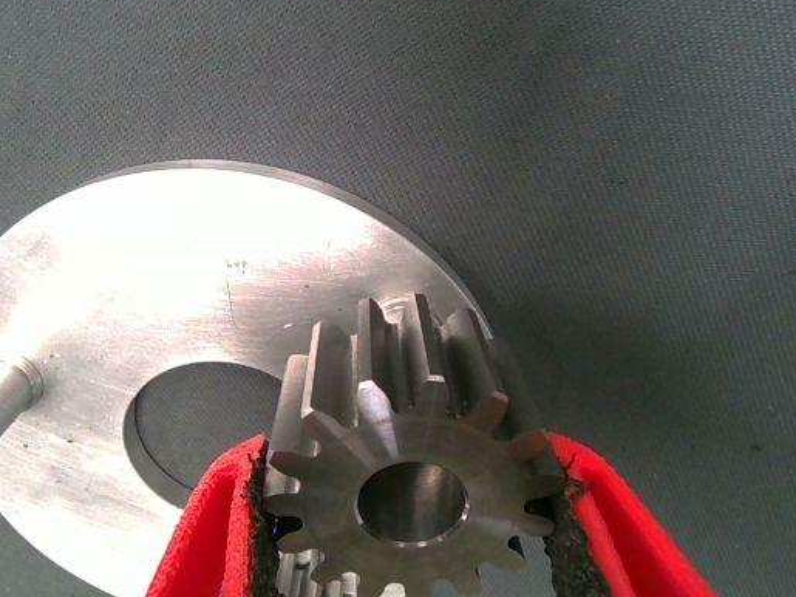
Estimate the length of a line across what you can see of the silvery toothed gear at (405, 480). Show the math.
Actual span ≈ 4.8 cm
Edge pixels: (317, 325), (470, 593)
Span in the image = √((470 − 317)² + (593 − 325)²) = 309 px
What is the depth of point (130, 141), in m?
0.115
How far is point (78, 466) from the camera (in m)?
0.146
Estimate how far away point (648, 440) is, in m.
0.144
